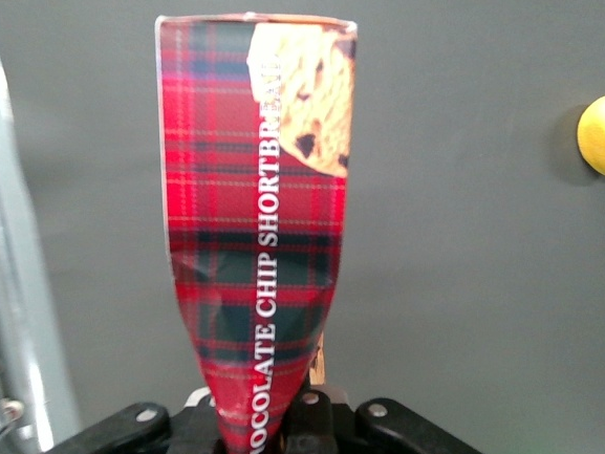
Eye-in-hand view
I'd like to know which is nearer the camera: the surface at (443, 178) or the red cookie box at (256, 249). red cookie box at (256, 249)
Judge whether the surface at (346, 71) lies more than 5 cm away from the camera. yes
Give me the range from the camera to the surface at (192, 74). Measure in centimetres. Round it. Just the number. 8
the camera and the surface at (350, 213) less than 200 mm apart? no
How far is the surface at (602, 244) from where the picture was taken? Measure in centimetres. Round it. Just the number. 44
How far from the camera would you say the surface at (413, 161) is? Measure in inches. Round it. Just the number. 16
